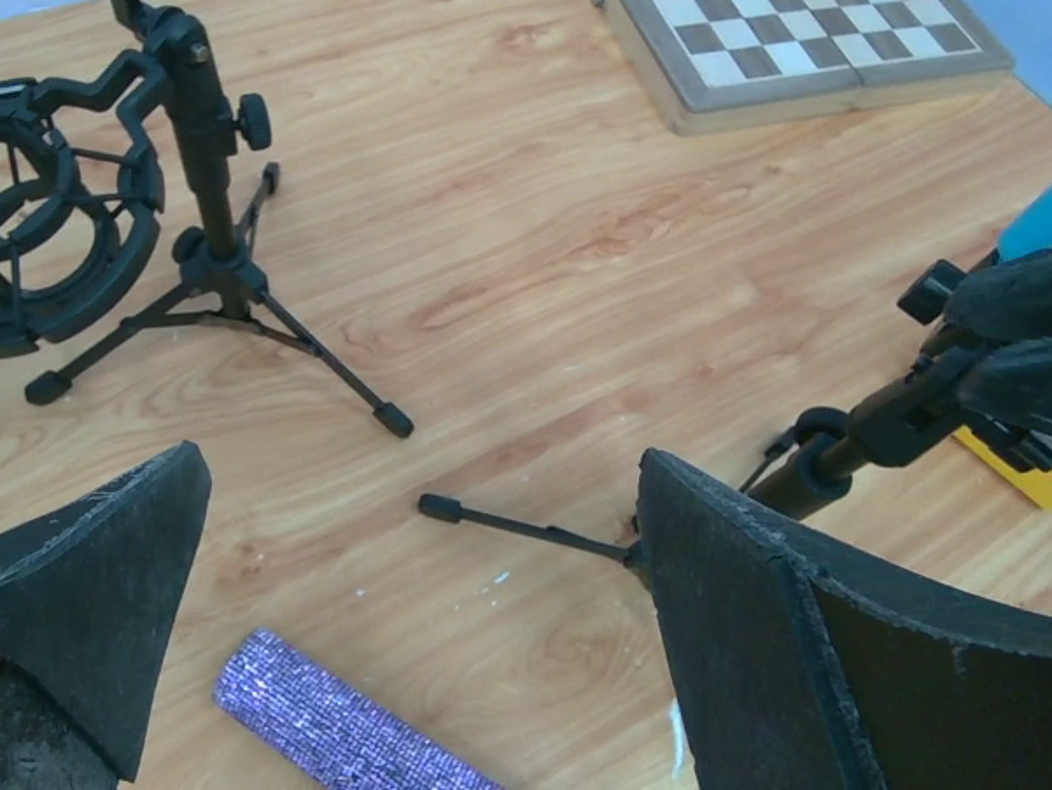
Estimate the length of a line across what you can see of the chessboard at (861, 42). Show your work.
Real size ~ 30.1 cm
Edge pixels: (618, 42), (996, 42)
Size in pixels = 996 - 618 = 378 px
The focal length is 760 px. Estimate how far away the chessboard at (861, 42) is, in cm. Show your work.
Depth = focal length * real size / size in pixels = 760 * 30.1 / 378 = 60.5 cm
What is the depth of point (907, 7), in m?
0.59
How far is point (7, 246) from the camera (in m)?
0.21
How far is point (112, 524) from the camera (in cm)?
10.6
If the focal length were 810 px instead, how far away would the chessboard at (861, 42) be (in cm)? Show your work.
Depth = focal length * real size / size in pixels = 810 * 30.1 / 378 = 64.5 cm
